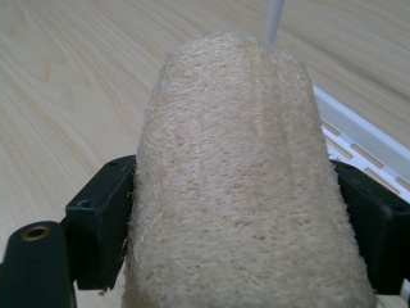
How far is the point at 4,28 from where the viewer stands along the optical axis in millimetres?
252

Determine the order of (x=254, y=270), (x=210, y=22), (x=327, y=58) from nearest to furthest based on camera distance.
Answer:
(x=254, y=270), (x=327, y=58), (x=210, y=22)

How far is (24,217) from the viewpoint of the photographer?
154mm

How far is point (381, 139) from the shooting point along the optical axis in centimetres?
16.8

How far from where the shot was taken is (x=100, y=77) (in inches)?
8.50

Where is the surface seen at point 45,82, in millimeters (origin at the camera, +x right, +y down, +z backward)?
(-124, -55, -213)

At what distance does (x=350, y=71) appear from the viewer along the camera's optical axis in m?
0.222

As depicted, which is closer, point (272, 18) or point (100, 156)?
point (272, 18)

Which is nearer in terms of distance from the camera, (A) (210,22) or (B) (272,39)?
(B) (272,39)

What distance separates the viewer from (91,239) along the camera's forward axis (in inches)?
2.53

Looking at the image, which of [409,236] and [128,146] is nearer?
[409,236]

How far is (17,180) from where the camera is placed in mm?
167

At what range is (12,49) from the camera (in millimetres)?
235

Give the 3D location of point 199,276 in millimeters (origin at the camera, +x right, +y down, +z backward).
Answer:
(-1, 21, -47)

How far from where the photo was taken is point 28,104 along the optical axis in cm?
20.0

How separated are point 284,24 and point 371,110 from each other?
0.113m

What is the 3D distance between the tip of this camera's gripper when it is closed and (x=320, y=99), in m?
0.113

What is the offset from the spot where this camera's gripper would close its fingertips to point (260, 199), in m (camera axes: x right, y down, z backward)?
(0.004, 0.002, 0.060)

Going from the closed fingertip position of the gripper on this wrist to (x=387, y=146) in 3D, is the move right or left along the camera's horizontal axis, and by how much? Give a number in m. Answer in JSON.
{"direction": "right", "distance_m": 0.102}

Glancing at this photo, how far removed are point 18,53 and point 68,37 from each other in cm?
4.3

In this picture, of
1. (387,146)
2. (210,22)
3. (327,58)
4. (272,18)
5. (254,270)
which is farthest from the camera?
(210,22)

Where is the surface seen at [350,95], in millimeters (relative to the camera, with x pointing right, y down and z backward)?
(107, -43, -207)

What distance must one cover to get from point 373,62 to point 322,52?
41 mm

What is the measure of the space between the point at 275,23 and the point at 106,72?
0.136 meters

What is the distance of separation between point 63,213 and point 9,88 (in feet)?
0.403

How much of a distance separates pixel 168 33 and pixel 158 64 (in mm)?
42

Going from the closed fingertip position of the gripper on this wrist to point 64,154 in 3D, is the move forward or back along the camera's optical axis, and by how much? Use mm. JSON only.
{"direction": "forward", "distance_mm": 64}
